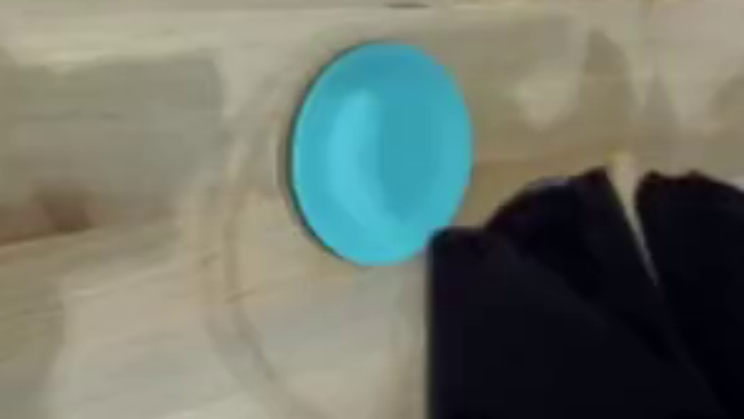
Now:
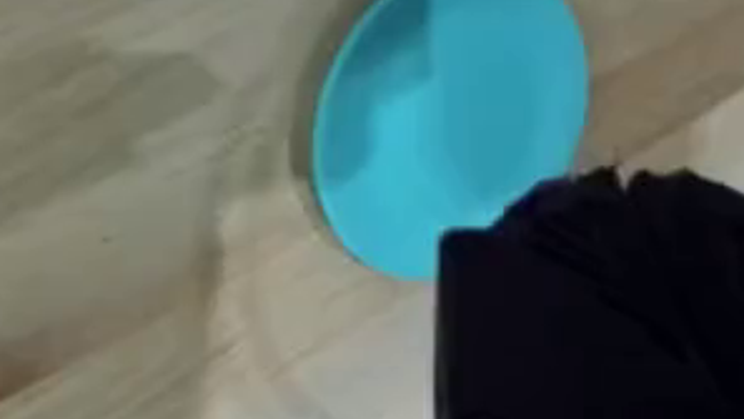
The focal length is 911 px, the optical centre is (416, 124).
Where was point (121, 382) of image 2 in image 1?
[138, 256]
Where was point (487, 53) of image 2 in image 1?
[410, 114]
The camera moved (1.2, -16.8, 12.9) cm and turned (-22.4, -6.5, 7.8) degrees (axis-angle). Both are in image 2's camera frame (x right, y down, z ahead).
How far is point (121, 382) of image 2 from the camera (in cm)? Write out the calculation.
Same point in image 1: (138, 256)
Lens distortion: small
Without the rotation = (138, 256) rotated by (22.4, 6.5, -7.8) degrees = (241, -74)
Parallax in y = -74 - 382 = -456 px
Pixels from centre = -74 - 124 = -198 px
Depth = (focal length * move down - pixels from centre * move ahead) / parallax = (911 * (-16.8) - (-198) * 12.9) / (-456) = (-15304.8 - (-2554.2)) / (-456) = -12750.6 / (-456) = 28.0 cm
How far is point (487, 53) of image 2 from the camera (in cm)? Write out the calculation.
Same point in image 1: (410, 114)
Lens distortion: small
Without the rotation = (410, 114) rotated by (22.4, 6.5, -7.8) degrees = (491, -270)
Parallax in y = -270 - 53 = -323 px
Pixels from centre = -270 - 124 = -394 px
Depth = (focal length * move down - pixels from centre * move ahead) / parallax = (911 * (-16.8) - (-394) * 12.9) / (-323) = (-15304.8 - (-5082.6)) / (-323) = -10222.2 / (-323) = 31.6 cm
